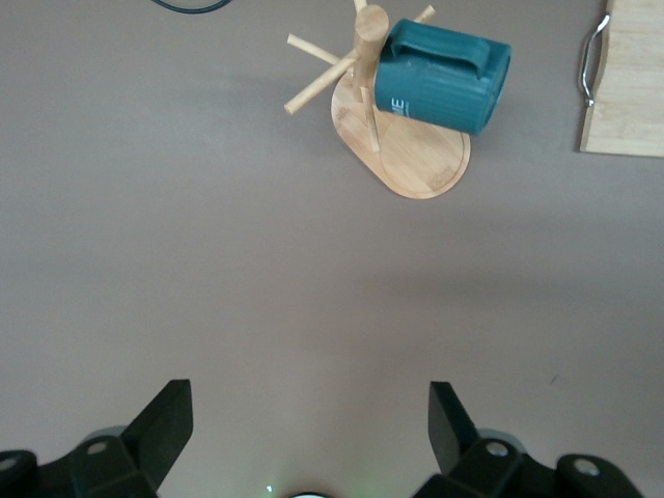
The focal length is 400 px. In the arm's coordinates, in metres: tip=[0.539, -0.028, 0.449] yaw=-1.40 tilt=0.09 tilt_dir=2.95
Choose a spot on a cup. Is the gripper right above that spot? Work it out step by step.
Cup: at (441, 76)
Spot straight below the gripper: (337, 244)
Offset right in the picture ≈ 0.094 m
Offset up in the picture ≈ 0.173 m
Picture right, in the arm's axes = (cos(yaw), sin(yaw)) = (cos(-1.40), sin(-1.40)) = (0.170, -0.985)
Picture up, in the arm's axes = (-sin(yaw), cos(yaw)) = (0.985, 0.170)
Move = offset right · picture right + offset up · picture up = 0.094 · (0.170, -0.985) + 0.173 · (0.985, 0.170) = (0.186, -0.063) m
Goal = tip + move = (0.539, -0.028) + (0.186, -0.063) = (0.725, -0.091) m
Distance to move = √(0.186² + (-0.063)²) = 0.196 m
Lined up (within 0.02 m)? 0.196 ≥ 0.02, so no
